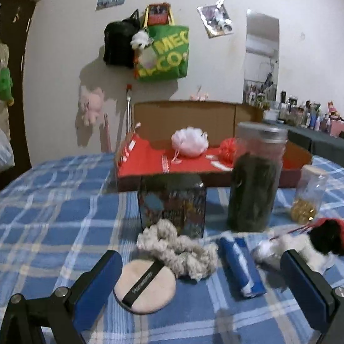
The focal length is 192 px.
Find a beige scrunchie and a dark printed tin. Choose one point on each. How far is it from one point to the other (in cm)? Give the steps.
Beige scrunchie: at (179, 250), depth ≈ 17.5 cm
Dark printed tin: at (172, 202), depth ≈ 18.6 cm
Difference in the image plane ≈ 4.4 cm
Depth difference = 18.6 − 17.5 = 1.1 cm
Distance = √(difference in the image plane² + depth difference²) = √(4.4² + 1.1²) = 4.5 cm
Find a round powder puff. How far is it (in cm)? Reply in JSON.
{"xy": [144, 288], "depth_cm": 14.0}
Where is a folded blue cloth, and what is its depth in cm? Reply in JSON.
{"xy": [242, 268], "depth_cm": 16.2}
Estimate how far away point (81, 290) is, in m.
0.064
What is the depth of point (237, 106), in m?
0.496
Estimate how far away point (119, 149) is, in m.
0.299
